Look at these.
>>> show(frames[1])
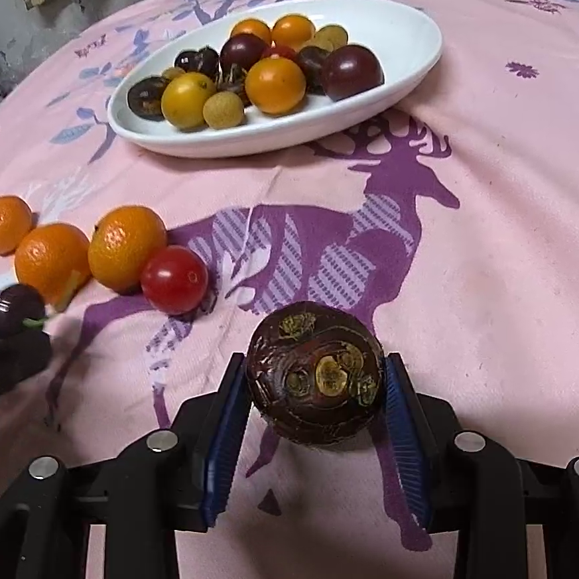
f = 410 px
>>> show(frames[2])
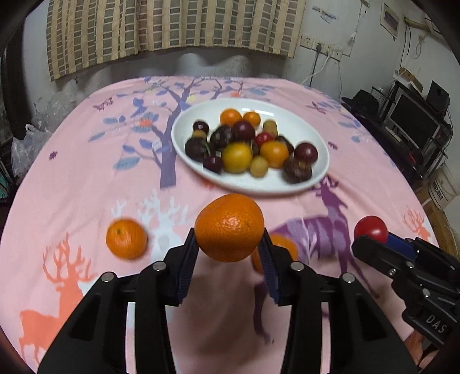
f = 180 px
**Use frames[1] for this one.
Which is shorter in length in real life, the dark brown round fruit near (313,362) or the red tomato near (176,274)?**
the red tomato

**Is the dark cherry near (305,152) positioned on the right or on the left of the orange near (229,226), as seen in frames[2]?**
right

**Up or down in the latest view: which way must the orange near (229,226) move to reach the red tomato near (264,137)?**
up

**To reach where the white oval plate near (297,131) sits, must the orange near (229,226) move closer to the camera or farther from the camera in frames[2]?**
farther

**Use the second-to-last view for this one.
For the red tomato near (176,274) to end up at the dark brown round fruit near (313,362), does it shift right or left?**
right

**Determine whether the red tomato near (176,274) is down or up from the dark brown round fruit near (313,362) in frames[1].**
up

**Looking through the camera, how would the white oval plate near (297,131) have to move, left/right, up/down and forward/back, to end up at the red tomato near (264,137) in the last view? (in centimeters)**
left by 8.2 centimeters / down by 3.3 centimeters / back by 5.8 centimeters

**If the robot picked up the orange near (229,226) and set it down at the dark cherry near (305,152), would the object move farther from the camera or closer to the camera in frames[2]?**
farther

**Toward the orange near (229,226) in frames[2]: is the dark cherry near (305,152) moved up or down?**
down

